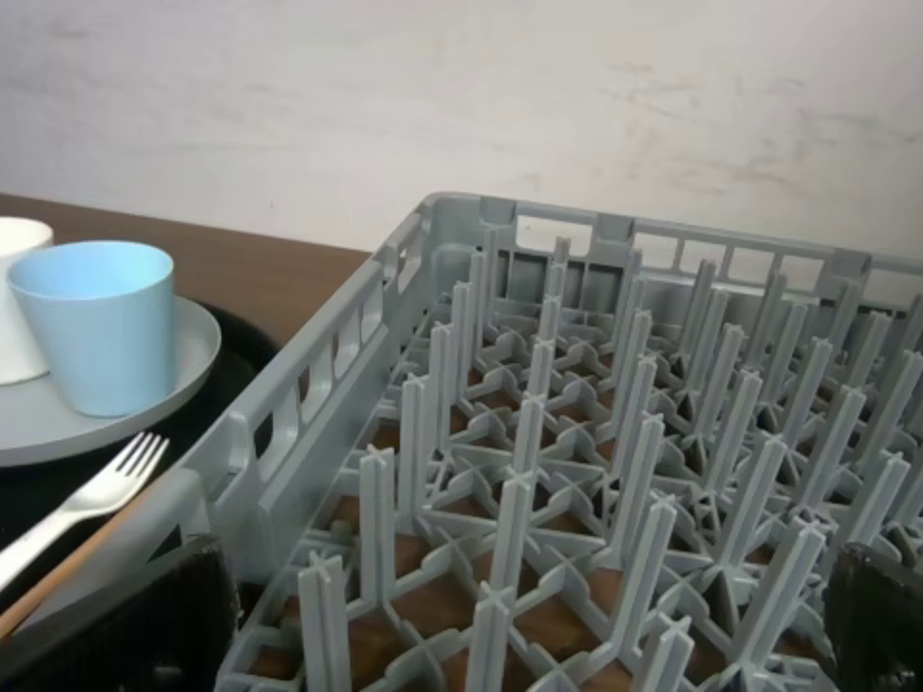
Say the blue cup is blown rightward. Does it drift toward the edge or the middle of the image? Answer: The middle.
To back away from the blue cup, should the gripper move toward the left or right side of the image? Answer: Right.
